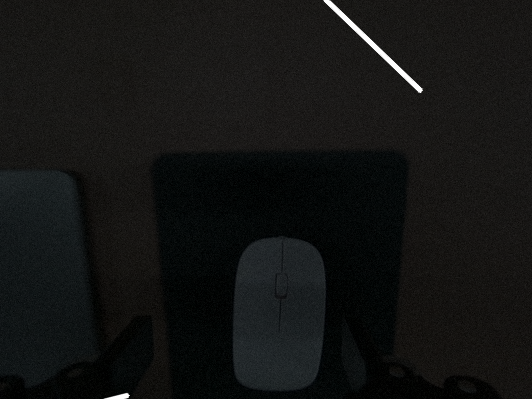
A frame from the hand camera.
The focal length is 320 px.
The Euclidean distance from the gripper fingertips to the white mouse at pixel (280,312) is 5.4 cm.
